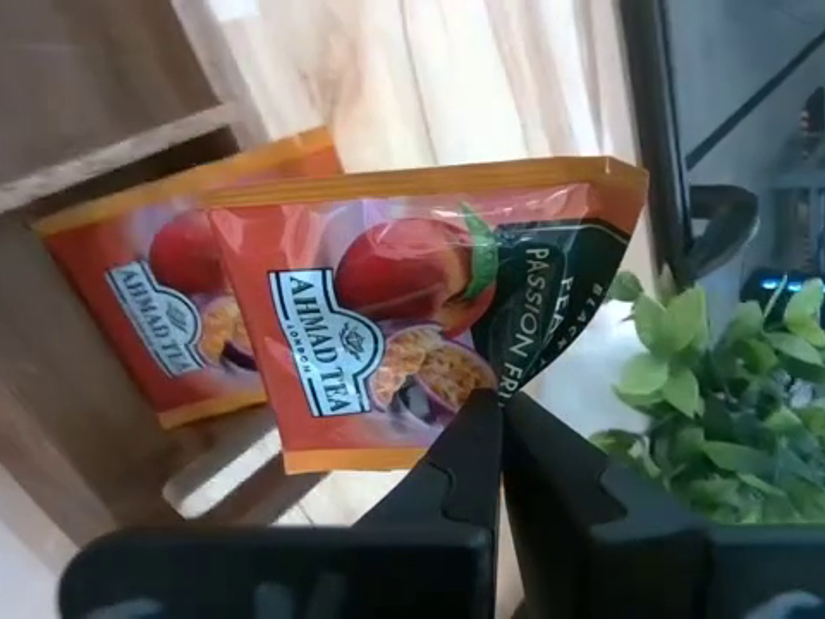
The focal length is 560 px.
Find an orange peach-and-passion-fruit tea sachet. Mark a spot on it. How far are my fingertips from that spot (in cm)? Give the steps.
Where the fingertips would meet: at (499, 408), depth ≈ 10.9 cm
Orange peach-and-passion-fruit tea sachet: at (421, 275), depth ≈ 9.5 cm
Forward = object depth − fingertip depth = 9.5 − 10.9 = -1.4 cm
Right of the fingertips ≈ -1.5 cm
Down from the fingertips ≈ -2.5 cm
Distance = √(forward² + right² + down²) = √((-1.4)² + (-1.5)² + (-2.5)²) = 3.2 cm
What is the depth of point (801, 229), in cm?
312.9
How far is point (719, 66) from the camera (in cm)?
234.9
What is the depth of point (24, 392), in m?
0.138
